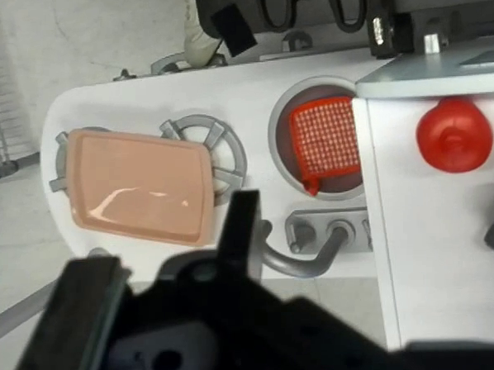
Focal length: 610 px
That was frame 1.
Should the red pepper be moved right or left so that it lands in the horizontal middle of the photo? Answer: left
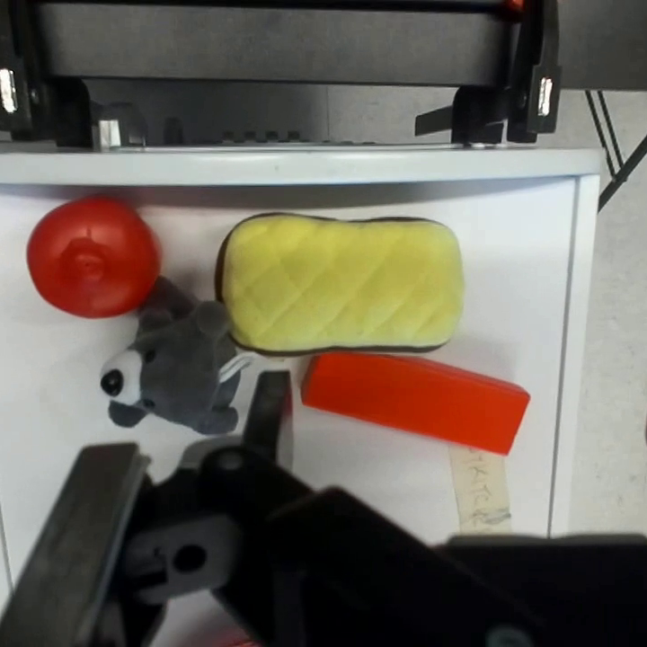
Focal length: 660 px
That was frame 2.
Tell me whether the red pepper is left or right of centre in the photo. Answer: left
